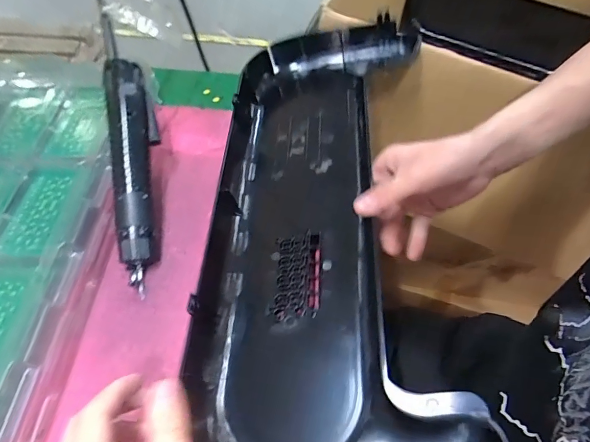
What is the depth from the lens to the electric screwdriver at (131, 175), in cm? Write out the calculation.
Opposite edges: (122, 59), (142, 293)
Physical size parallel to the image plane ≈ 22.3 cm
Apparent size = sqrt((142 - 122)^2 + (293 - 59)^2) = 235 px
Focal length ≈ 390 px
Depth = focal length * physical size / apparent size = 390 * 22.3 / 235 = 37.0 cm
